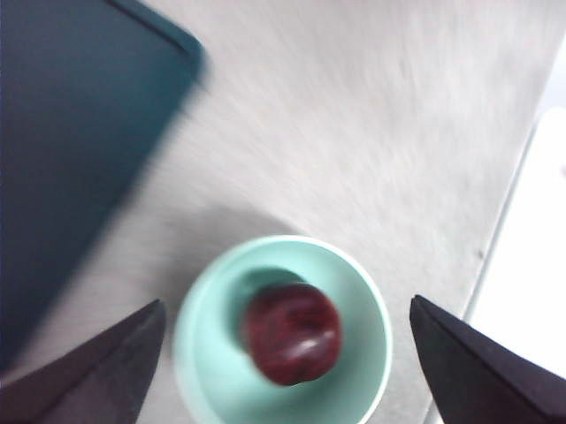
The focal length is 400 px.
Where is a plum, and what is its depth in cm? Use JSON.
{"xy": [294, 332], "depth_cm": 22.5}
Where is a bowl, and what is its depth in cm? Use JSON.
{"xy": [202, 329], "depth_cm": 24.3}
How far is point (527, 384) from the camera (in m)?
0.075
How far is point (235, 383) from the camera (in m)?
0.256
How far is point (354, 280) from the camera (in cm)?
25.2
